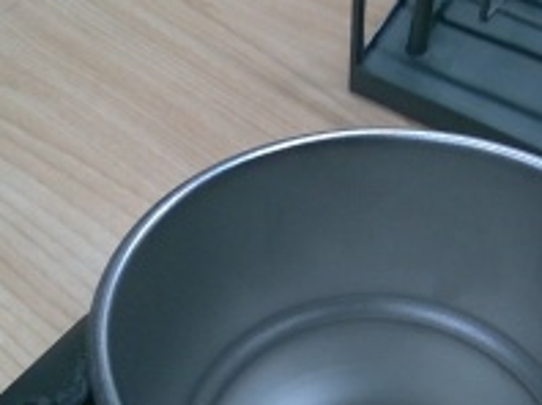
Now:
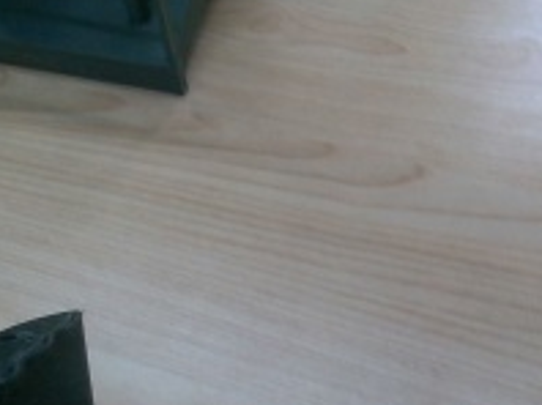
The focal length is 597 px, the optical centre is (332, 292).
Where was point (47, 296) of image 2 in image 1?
out of view
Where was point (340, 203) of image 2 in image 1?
out of view
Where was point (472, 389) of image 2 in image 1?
out of view
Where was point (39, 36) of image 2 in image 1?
out of view
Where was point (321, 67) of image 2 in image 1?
out of view
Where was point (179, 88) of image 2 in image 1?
out of view
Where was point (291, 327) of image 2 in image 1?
out of view
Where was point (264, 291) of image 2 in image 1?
out of view
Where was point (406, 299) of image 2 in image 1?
out of view
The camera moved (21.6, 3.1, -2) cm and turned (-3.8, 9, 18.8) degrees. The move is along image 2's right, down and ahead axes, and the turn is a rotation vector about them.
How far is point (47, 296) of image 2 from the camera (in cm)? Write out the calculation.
Same point in image 1: out of view, so can't triangulate
Estimated depth ≈ 18.6 cm
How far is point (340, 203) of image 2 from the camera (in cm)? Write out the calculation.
Same point in image 1: out of view, so can't triangulate
Estimated depth ≈ 20.1 cm
